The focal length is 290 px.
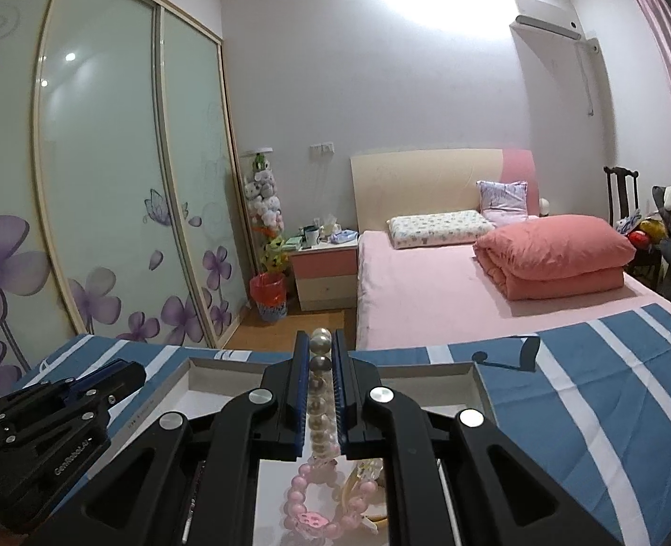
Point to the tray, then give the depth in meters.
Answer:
(477, 375), 0.241 meters

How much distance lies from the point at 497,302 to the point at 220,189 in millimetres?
1793

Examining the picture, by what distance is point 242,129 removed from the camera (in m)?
1.994

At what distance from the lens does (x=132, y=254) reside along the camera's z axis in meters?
1.057

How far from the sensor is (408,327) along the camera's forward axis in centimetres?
95.1

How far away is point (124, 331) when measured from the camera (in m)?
0.959

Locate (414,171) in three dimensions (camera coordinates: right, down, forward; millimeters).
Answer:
(568, -714, 1934)

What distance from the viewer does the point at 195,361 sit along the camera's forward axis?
0.315m

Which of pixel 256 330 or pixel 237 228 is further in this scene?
pixel 237 228

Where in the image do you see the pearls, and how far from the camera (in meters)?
(321, 404), 0.117 meters

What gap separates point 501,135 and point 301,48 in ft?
5.508

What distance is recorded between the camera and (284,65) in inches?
70.87

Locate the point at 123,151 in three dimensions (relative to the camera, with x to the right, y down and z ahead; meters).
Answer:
(-0.942, -0.543, 0.965)

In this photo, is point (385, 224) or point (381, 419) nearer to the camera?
point (381, 419)

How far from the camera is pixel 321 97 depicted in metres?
1.873

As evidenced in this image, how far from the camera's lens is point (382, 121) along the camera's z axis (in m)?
1.896

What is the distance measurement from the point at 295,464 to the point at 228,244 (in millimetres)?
1913

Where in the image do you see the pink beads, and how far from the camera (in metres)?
(326, 507), 0.163 metres

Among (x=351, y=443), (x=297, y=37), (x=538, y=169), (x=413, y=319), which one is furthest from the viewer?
(x=538, y=169)

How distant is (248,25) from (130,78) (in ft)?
4.488
